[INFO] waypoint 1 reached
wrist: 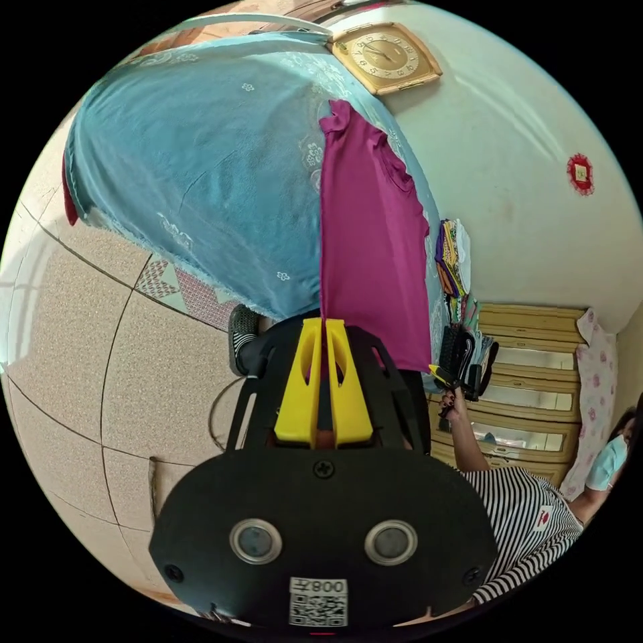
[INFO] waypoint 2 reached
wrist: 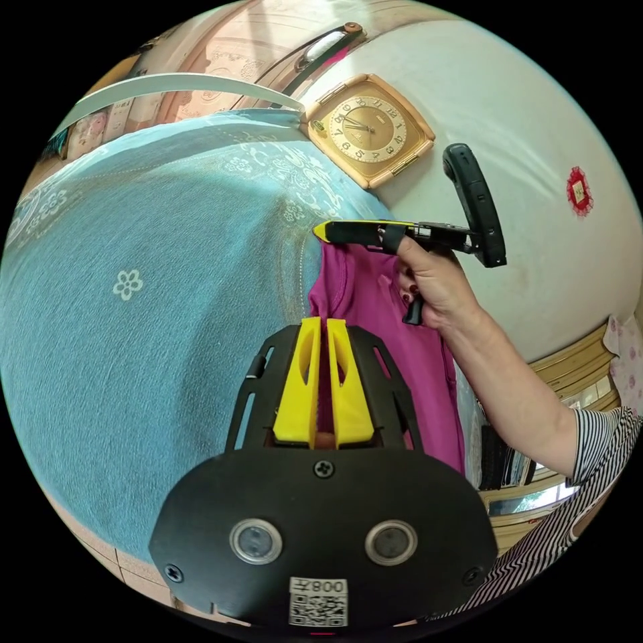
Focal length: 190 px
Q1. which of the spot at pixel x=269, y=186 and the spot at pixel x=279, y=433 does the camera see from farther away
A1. spot at pixel x=269, y=186

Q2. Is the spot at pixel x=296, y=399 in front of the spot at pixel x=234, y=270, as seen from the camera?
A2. yes

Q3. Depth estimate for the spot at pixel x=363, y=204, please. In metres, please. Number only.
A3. 0.505

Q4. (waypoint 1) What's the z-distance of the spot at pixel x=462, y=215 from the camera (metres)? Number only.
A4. 0.927

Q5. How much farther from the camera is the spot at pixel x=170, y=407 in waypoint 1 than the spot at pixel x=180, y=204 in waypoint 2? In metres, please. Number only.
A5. 0.434

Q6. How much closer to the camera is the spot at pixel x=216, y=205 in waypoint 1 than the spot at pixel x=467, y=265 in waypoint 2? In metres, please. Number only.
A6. 0.611

